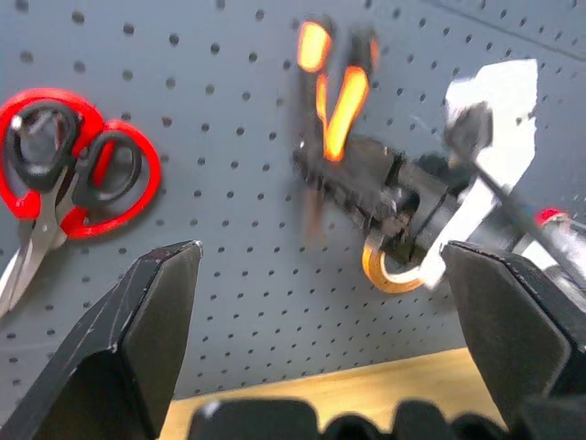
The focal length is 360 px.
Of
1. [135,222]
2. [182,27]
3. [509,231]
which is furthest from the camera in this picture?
[135,222]

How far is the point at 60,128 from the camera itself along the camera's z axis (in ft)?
0.649

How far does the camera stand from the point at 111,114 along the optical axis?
0.704ft

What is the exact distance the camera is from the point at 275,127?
25.5cm

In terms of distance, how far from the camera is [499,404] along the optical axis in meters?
0.079

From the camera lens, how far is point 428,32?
0.264 meters

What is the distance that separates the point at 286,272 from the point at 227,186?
105mm

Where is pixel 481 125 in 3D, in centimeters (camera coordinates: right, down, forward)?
(8.0, -4.1, 15.3)

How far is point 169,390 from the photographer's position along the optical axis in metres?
0.078

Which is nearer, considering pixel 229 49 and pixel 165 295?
pixel 165 295

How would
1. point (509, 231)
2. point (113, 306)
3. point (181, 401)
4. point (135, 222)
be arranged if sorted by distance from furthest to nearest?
point (181, 401)
point (135, 222)
point (509, 231)
point (113, 306)

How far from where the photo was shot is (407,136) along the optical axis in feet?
0.995

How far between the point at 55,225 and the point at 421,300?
374 millimetres

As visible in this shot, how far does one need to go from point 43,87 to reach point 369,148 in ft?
0.651

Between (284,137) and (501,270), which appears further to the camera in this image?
(284,137)

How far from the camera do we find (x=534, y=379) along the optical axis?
2.71 inches

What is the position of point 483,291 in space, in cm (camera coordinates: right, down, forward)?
(4.6, 1.7, 8.7)

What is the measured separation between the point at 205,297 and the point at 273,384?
15.7 centimetres

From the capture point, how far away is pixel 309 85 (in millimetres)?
247

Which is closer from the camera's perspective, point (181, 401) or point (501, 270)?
point (501, 270)

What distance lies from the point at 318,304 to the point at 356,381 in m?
0.131

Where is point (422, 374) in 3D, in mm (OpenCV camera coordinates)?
(164, 193, 454)

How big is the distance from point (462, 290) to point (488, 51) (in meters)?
0.273
